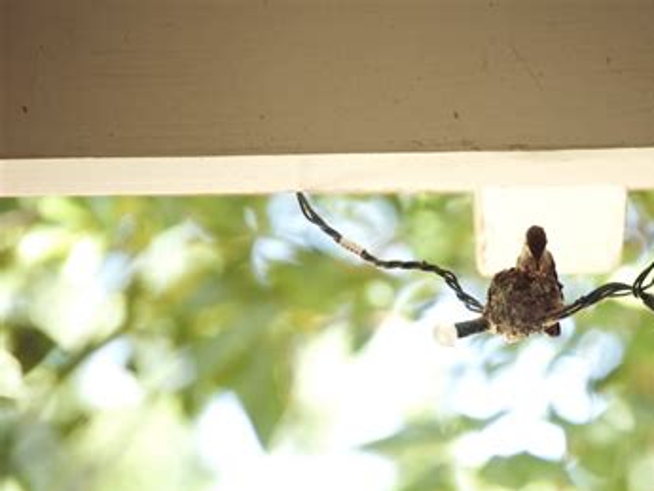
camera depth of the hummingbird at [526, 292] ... 106.5cm.
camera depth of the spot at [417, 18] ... 99.6cm.
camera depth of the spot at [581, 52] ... 98.8cm.
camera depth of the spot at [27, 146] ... 98.4cm.
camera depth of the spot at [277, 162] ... 98.6cm.
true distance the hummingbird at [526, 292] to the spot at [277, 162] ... 16.6cm.
